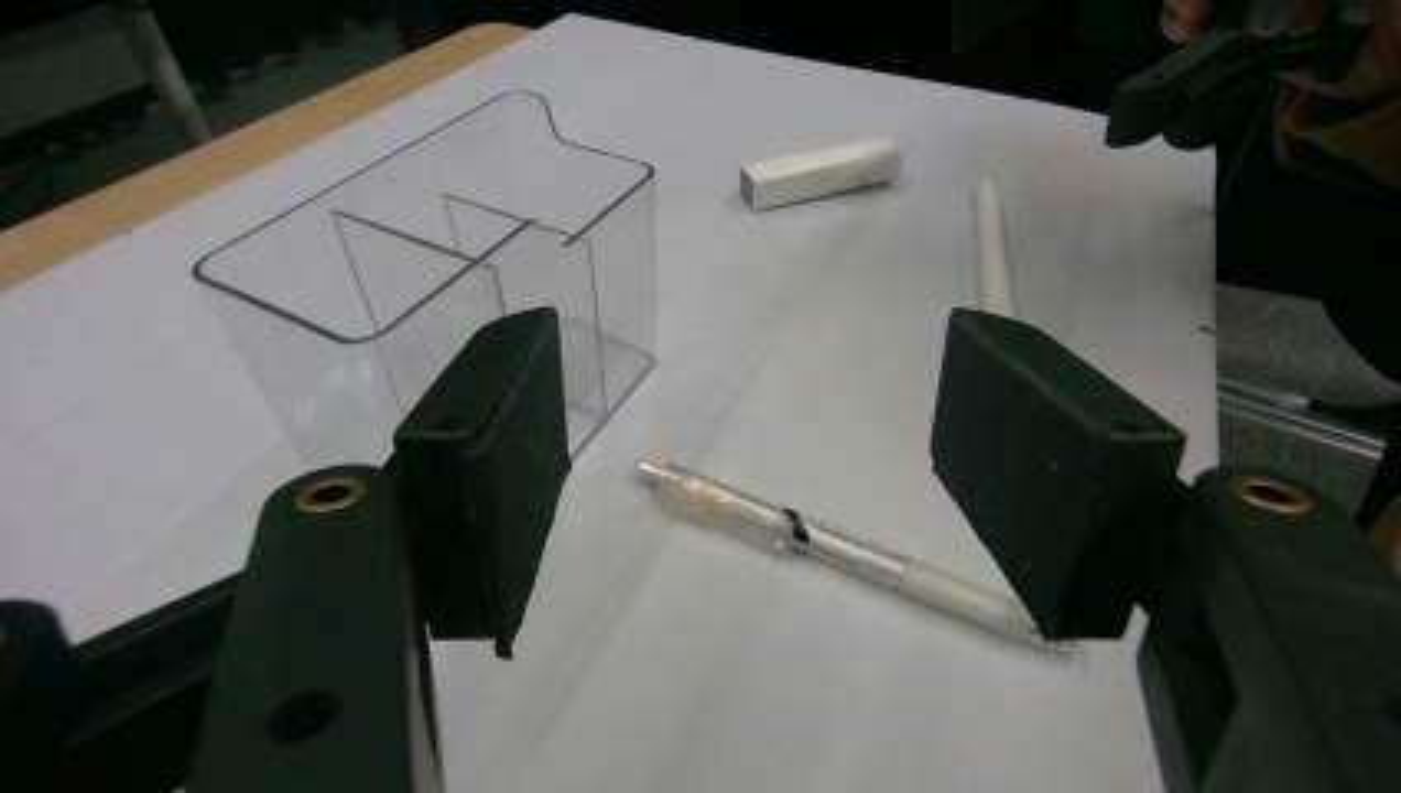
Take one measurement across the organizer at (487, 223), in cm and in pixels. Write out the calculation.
Actual size ≈ 13.2 cm
Opposite edges: (278, 418), (652, 208)
Size in pixels = sqrt((652 - 278)^2 + (418 - 208)^2) = 429 px
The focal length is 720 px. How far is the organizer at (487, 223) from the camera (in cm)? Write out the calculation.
Depth = focal length * actual size / size in pixels = 720 * 13.2 / 429 = 22.2 cm
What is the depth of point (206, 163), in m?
0.456
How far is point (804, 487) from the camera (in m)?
0.258
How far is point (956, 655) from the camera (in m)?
0.214
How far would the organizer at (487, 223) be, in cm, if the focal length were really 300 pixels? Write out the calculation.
Depth = focal length * actual size / size in pixels = 300 * 13.2 / 429 = 9.2 cm
